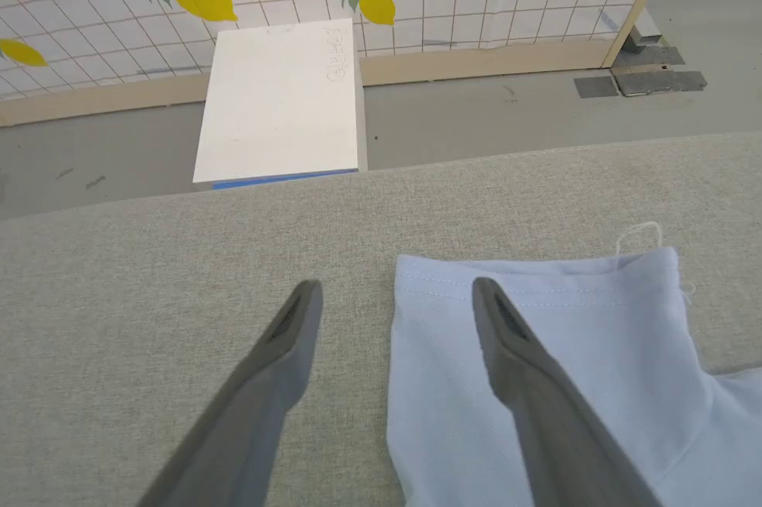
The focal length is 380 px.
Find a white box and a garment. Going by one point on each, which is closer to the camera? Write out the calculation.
White box: pixel (282, 122), depth ≈ 51.6 cm
Garment: pixel (751, 443), depth ≈ 14.4 cm
Comparison: 14.4 < 51.6
Closer to the camera: garment
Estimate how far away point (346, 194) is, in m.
0.217
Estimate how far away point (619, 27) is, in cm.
61.3
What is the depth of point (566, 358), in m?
0.164
